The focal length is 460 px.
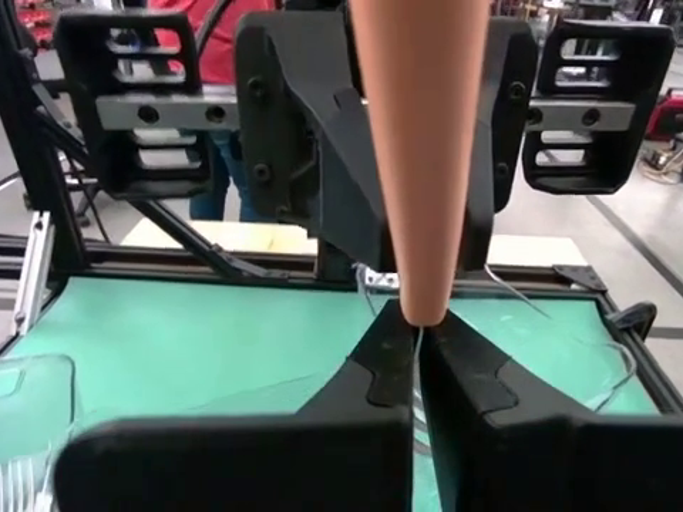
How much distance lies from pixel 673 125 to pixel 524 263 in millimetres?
3698

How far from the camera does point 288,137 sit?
137 mm

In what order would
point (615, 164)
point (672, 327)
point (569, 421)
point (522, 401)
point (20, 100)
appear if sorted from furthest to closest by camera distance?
1. point (672, 327)
2. point (20, 100)
3. point (615, 164)
4. point (522, 401)
5. point (569, 421)

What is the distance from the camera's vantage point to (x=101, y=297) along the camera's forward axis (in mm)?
625

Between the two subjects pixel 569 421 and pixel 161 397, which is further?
pixel 161 397

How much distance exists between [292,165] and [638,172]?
378.2 cm

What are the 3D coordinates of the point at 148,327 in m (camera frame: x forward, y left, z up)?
(0.577, 0.234, -0.088)

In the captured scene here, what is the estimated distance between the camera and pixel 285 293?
637 millimetres

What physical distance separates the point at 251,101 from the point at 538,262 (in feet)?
2.164

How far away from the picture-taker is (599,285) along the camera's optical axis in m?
0.630

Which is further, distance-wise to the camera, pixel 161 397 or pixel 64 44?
pixel 161 397

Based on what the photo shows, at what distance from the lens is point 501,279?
25.77 inches

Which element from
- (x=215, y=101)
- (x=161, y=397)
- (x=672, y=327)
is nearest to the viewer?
(x=215, y=101)

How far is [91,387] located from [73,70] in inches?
17.72

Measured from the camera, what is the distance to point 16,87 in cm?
53.7

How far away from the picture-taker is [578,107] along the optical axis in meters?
0.147

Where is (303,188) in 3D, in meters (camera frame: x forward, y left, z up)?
(0.142, 0.011, 0.021)

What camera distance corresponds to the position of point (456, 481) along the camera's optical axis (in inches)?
2.90

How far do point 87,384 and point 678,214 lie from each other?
3.202 m

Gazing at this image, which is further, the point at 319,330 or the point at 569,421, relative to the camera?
the point at 319,330

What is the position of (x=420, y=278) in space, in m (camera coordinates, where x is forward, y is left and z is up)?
(0.083, -0.014, -0.004)

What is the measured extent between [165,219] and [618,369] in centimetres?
58.5

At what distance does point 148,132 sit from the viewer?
0.517 ft
